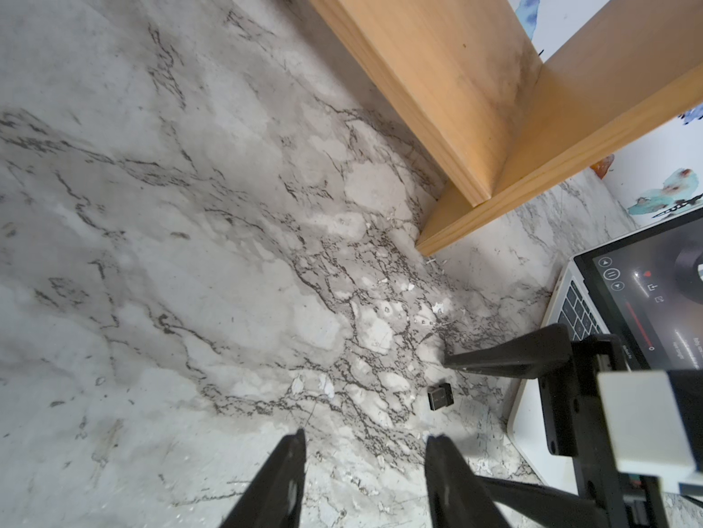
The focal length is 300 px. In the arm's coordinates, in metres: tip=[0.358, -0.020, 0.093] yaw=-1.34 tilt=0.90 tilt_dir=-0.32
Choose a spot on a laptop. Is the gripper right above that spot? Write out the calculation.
Laptop: at (660, 287)
Spot straight below the gripper: (277, 413)
Offset right in the picture: about 0.376 m
Offset up in the picture: about 0.098 m
Picture right, in the arm's axes = (cos(yaw), sin(yaw)) = (cos(-1.34), sin(-1.34)) = (0.229, -0.973)
Picture up, in the arm's axes = (-sin(yaw), cos(yaw)) = (0.973, 0.229)
Move = offset right * picture right + offset up * picture up = 0.376 * (0.229, -0.973) + 0.098 * (0.973, 0.229) = (0.181, -0.343) m
New position = tip + move = (0.358, -0.020) + (0.181, -0.343) = (0.539, -0.363) m
Length of the move = sqrt(0.181^2 + (-0.343)^2) = 0.388 m
Lined up (within 0.02 m)? 0.388 >= 0.02, so no
